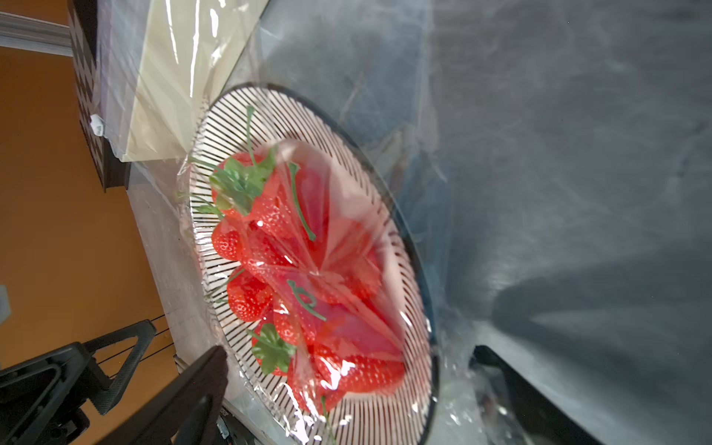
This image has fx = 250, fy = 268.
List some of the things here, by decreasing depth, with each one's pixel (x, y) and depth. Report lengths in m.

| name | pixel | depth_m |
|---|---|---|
| dark patterned box | [111, 172] | 0.487 |
| red strawberry | [249, 298] | 0.169 |
| red strawberry | [226, 241] | 0.165 |
| cream plastic-wrapped package | [162, 61] | 0.160 |
| red strawberry | [273, 353] | 0.157 |
| red strawberry | [244, 158] | 0.140 |
| red strawberry | [236, 184] | 0.139 |
| red strawberry | [323, 398] | 0.137 |
| red strawberry | [263, 253] | 0.132 |
| red strawberry | [289, 327] | 0.130 |
| red strawberry | [271, 211] | 0.124 |
| clear plastic bag | [315, 209] | 0.116 |
| red strawberry | [311, 175] | 0.116 |
| red strawberry | [354, 373] | 0.112 |
| red strawberry | [362, 330] | 0.111 |
| red strawberry | [361, 277] | 0.110 |
| striped oval plate | [404, 417] | 0.106 |

